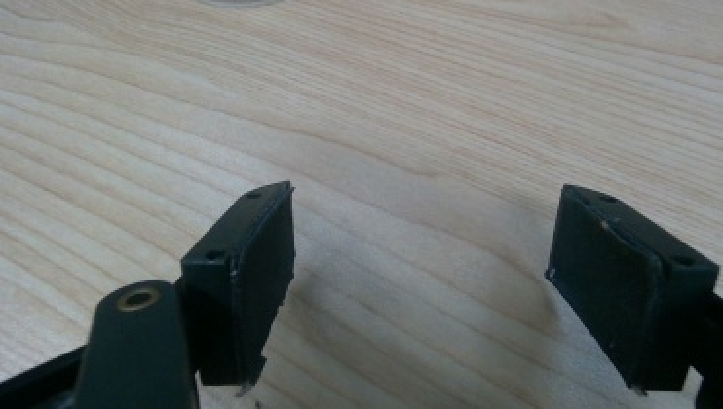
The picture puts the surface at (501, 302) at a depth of 4 in.
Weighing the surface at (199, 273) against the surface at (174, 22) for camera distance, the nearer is the surface at (199, 273).
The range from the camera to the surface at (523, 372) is 4 in.
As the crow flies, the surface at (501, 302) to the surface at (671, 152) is 3 in.
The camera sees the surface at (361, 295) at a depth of 4 in.
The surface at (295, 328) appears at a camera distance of 4 in.
